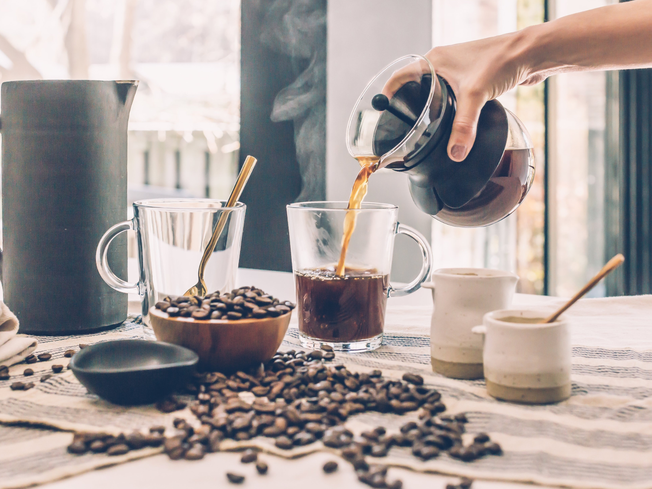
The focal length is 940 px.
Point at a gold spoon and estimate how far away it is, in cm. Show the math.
Location: (220, 226)
Endpoints: (190, 295), (250, 156)
Span in the image = √((250 − 190)² + (295 − 156)²) = 151 px
Actual span ≈ 11.6 cm
Distance = focal length × actual span / span in the image = 940 × 11.6 / 151 = 72.2 cm
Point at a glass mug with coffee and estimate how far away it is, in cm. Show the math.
Location: (349, 283)
Endpoints: (340, 349), (345, 202)
Span in the image = √((345 − 340)² + (349 − 202)²) = 147 px
Actual span ≈ 11.2 cm
Distance = focal length × actual span / span in the image = 940 × 11.2 / 147 = 71.6 cm
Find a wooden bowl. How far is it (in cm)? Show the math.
Location: (223, 338)
Endpoints: (155, 332), (279, 343)
Span in the image = √((279 − 155)² + (343 − 332)²) = 124 px
Actual span ≈ 8.6 cm
Distance = focal length × actual span / span in the image = 940 × 8.6 / 124 = 65.2 cm
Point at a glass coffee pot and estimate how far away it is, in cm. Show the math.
Location: (422, 145)
Endpoints: (364, 91), (521, 201)
Span in the image = √((521 − 364)² + (201 − 91)²) = 192 px
Actual span ≈ 14.5 cm
Distance = focal length × actual span / span in the image = 940 × 14.5 / 192 = 71.0 cm
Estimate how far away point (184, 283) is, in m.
0.716
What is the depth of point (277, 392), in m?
0.609
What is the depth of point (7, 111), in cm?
74.5
